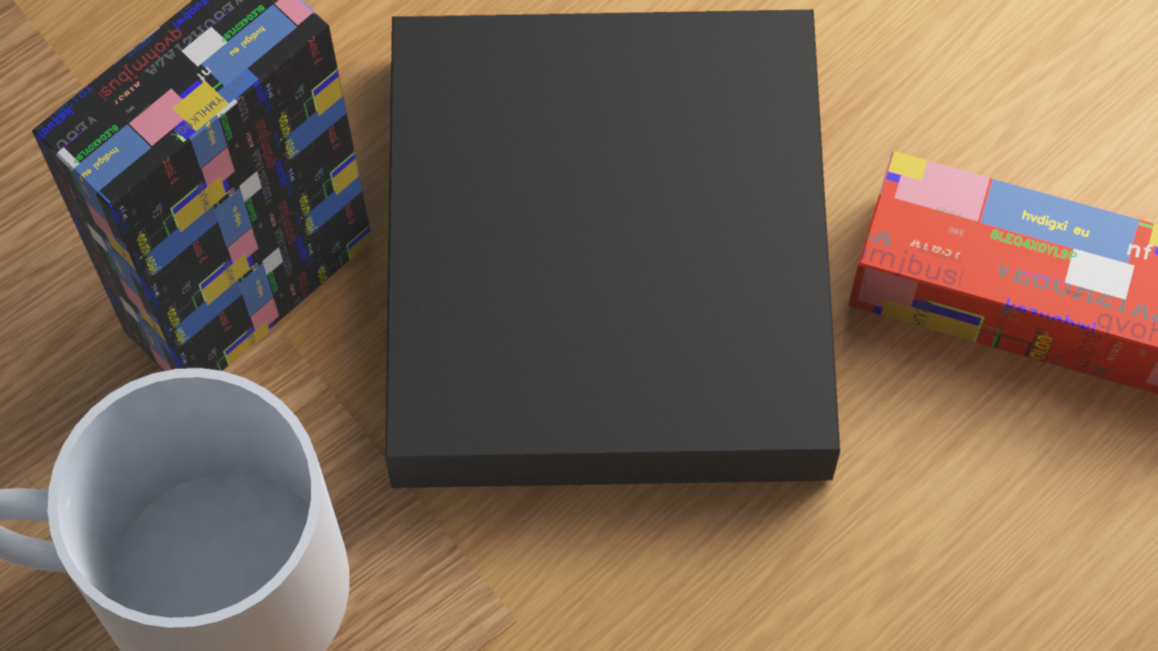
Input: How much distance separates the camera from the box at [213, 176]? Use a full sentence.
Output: In camera coordinates, the box at [213, 176] has a depth of 30.2 inches.
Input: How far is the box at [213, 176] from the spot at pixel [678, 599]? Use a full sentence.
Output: The direct distance between the box at [213, 176] and the spot at pixel [678, 599] works out to 8.6 inches.
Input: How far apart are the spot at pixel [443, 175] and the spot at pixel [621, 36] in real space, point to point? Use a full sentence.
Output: The spot at pixel [443, 175] and the spot at pixel [621, 36] sit about 3.3 inches from each other.
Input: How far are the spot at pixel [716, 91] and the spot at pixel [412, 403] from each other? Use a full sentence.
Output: Measured point to point, the spot at pixel [716, 91] and the spot at pixel [412, 403] are 6.3 inches apart.
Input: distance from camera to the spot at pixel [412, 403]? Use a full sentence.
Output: The spot at pixel [412, 403] is at a depth of 33.1 inches.
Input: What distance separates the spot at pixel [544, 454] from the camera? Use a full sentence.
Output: The spot at pixel [544, 454] lies at roughly 32.8 inches from the camera.
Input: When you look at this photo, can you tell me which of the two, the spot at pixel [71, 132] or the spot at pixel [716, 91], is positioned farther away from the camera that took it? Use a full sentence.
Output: Between the spot at pixel [71, 132] and the spot at pixel [716, 91], the more distant from the lens is the spot at pixel [716, 91].
